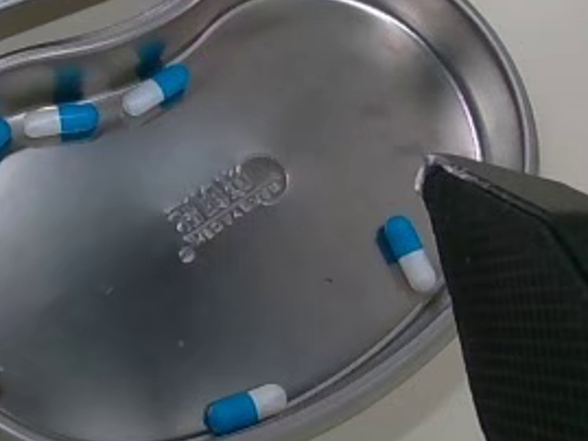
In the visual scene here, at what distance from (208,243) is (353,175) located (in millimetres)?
46

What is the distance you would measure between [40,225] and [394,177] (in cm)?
9.9

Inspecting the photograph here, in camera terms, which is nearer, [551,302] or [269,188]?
[551,302]

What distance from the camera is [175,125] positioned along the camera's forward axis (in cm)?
23.5

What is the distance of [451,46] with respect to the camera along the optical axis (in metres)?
0.25

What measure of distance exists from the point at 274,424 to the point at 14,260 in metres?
0.08

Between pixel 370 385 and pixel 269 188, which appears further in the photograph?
pixel 269 188

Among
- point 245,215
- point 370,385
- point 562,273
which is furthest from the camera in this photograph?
point 245,215

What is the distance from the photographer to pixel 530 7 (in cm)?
28.4

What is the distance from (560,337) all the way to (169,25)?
6.52 inches

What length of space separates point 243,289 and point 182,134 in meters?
0.05

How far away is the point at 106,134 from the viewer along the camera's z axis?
22.9 cm

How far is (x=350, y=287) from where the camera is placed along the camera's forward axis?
23.4 centimetres

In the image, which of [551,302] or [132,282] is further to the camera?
[132,282]

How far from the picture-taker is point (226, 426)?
0.677 ft

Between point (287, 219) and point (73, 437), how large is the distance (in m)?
0.08

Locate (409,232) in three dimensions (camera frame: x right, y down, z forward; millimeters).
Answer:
(30, 3, 237)

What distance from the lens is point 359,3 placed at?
26.0 centimetres

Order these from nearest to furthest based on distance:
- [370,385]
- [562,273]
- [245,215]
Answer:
[562,273]
[370,385]
[245,215]

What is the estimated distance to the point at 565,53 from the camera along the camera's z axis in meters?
0.28

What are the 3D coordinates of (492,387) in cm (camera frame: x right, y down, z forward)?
(2.0, 1.7, 9.3)

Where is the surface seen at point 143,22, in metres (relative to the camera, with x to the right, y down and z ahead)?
(-0.040, -0.052, 0.218)

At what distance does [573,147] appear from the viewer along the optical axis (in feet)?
0.88
